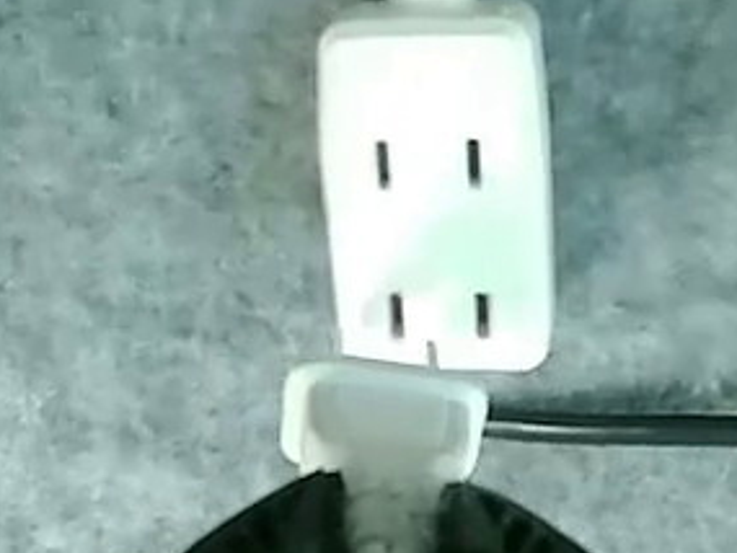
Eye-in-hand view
In camera coordinates, the white rectangular plastic outlet block at (433, 171) has a depth of 15.0 cm.
Measured from the camera, the spot at (378, 146) is 15.0 cm away.
Given the spot at (179, 19) and the spot at (425, 47), the farther one from the lens is the spot at (179, 19).
The vector from the spot at (378, 146) to the white rectangular plastic outlet block at (433, 171) has a length of 0.8 cm.
The camera depth at the spot at (60, 303) is 19.0 cm.
